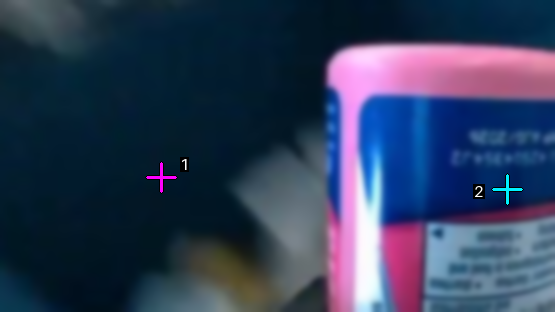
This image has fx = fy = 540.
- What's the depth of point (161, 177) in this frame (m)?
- 0.453 m.
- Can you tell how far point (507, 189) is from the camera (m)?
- 0.063 m.
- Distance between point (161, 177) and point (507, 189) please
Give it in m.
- 0.408 m.
